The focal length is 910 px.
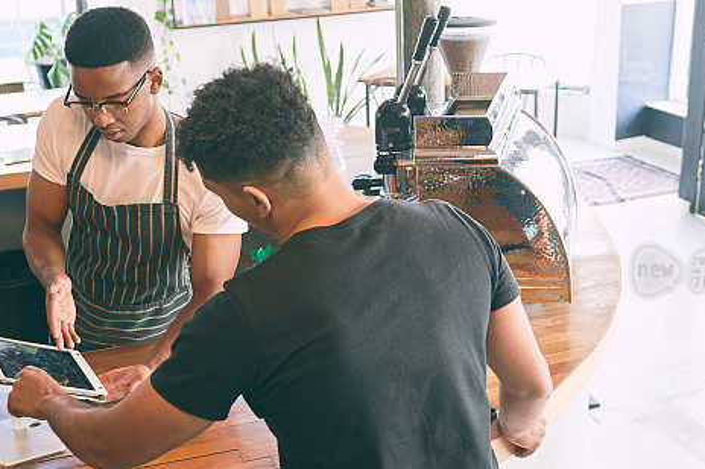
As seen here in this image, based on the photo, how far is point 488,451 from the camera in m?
1.35

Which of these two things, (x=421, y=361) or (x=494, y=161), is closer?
(x=421, y=361)

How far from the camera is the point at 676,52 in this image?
769 centimetres

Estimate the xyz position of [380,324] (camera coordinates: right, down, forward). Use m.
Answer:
(0.04, 0.12, 1.20)

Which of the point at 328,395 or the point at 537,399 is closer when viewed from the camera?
the point at 328,395

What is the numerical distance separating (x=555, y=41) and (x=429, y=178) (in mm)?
7068

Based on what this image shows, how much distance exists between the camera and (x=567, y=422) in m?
2.37

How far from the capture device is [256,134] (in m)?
1.24

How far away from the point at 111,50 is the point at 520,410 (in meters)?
1.19

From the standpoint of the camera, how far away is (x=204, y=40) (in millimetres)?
7632

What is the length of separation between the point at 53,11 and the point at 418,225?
7.06 metres

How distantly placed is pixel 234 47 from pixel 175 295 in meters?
5.50

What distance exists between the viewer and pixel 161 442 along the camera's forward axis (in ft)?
4.49

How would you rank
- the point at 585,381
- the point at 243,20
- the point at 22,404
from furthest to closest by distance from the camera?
the point at 243,20, the point at 585,381, the point at 22,404

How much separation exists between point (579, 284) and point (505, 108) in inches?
20.7

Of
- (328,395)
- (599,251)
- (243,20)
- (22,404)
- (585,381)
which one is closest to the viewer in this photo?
(328,395)

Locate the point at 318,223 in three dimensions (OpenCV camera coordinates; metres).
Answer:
(-0.05, -0.01, 1.28)

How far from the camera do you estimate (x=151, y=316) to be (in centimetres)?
250

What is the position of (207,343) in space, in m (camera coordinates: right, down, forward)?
(-0.20, 0.15, 1.23)

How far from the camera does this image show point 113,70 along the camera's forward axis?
209 cm

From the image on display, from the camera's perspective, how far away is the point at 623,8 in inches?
288

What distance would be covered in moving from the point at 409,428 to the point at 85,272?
4.97ft

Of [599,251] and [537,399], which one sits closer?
[537,399]
